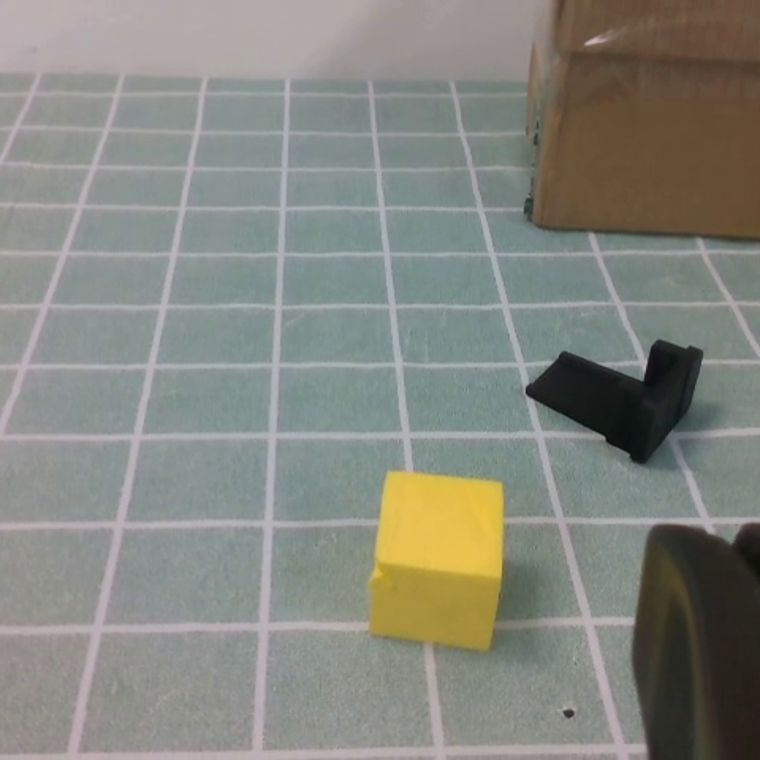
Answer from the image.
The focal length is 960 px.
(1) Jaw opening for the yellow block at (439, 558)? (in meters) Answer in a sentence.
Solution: The width of the yellow block at (439, 558) is 0.034 meters.
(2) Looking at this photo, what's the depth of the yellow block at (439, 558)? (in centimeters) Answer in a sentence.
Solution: Along the camera's viewing axis, the yellow block at (439, 558) is 25.8 centimeters out.
